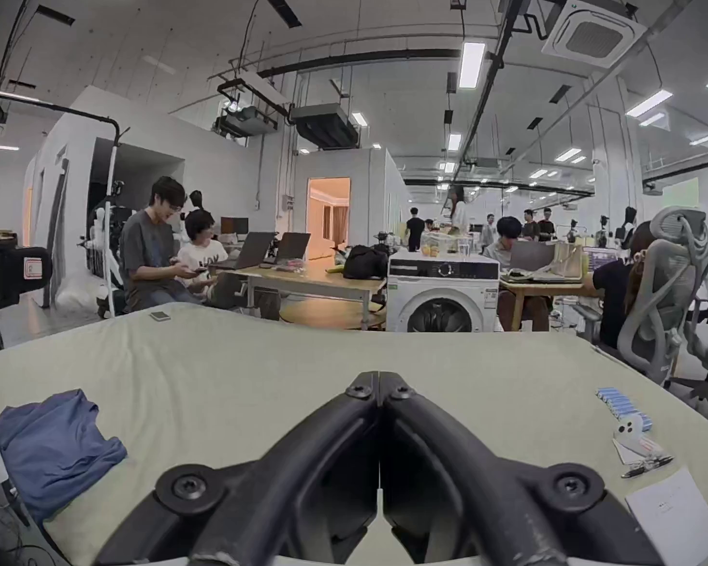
The estimated depth of point (x=537, y=461) from the camera is 1.1 feet.
Point (x=294, y=179) lies at roughly 21.1 feet from the camera.
The depth of point (x=372, y=66) is 17.0 feet.
Measured from the camera, point (x=364, y=65) is 16.8 feet away.
